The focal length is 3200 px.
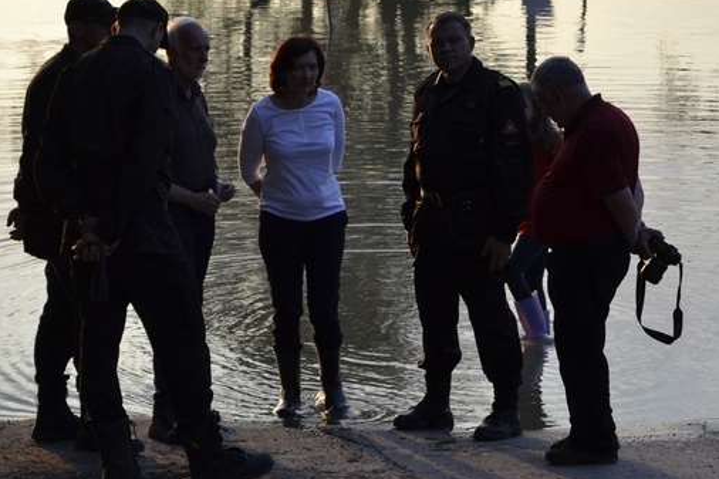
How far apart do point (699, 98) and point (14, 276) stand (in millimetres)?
13774

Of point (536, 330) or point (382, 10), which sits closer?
point (536, 330)

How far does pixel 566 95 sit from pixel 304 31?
100ft

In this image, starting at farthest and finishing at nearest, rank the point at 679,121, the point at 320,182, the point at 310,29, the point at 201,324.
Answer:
the point at 310,29 > the point at 679,121 > the point at 320,182 > the point at 201,324

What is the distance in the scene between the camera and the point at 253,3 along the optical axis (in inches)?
1939

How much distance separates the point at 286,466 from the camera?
11955 mm

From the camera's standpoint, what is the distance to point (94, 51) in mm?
10847

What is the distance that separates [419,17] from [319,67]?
3298 cm

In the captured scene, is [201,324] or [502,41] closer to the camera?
[201,324]

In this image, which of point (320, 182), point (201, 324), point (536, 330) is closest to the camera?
point (201, 324)

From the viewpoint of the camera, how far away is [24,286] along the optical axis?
1945 centimetres

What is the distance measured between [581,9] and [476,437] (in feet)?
115

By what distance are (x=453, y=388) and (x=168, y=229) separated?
4859mm

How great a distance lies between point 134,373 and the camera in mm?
16251

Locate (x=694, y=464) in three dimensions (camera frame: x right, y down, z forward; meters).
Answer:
(1.28, 0.86, 12.19)

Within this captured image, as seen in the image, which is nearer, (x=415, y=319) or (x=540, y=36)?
(x=415, y=319)

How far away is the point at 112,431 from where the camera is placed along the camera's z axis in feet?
36.8

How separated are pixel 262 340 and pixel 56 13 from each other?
2927cm

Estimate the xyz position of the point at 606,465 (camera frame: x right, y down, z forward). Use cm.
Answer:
(94, 86, 1212)

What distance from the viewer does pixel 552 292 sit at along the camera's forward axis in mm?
12351

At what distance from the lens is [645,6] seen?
160ft

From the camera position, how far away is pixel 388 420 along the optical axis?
1478 cm

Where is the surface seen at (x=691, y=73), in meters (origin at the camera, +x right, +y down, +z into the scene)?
(3.70, -1.85, 35.55)
